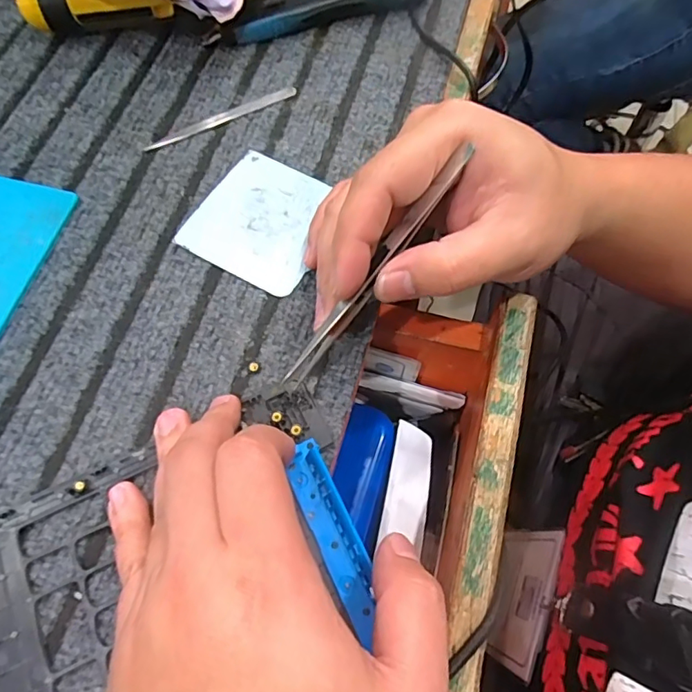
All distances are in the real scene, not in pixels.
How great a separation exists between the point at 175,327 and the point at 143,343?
0.059ft

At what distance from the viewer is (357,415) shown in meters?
0.308

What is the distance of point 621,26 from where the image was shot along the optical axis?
65.1 cm

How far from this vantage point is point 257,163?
0.319 m

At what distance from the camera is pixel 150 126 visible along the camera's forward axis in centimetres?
33.8

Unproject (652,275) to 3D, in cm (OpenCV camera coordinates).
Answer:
(17.8, -4.1, 30.7)

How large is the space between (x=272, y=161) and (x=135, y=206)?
0.085 metres

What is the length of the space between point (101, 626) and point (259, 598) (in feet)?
0.353

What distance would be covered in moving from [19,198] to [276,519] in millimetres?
263

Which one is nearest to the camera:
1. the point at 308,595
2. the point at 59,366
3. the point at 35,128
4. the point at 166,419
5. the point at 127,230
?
the point at 308,595

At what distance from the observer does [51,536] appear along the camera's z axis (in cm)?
23.7

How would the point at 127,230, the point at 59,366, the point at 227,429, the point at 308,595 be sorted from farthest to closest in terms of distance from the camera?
the point at 127,230 > the point at 59,366 > the point at 227,429 > the point at 308,595

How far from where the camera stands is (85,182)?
0.322 metres

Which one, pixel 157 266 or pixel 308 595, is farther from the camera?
pixel 157 266

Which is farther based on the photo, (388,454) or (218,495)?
(388,454)

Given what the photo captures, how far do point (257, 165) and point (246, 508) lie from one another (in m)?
0.218

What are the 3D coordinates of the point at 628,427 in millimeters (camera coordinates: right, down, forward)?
(196, 56, 368)

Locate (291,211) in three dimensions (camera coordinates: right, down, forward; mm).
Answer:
(-31, -77, 304)

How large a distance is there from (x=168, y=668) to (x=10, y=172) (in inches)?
12.04

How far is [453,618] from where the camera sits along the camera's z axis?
0.726ft

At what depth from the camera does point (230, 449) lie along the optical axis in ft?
0.616

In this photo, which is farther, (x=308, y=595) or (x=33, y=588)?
(x=33, y=588)

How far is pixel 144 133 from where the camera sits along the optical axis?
336mm
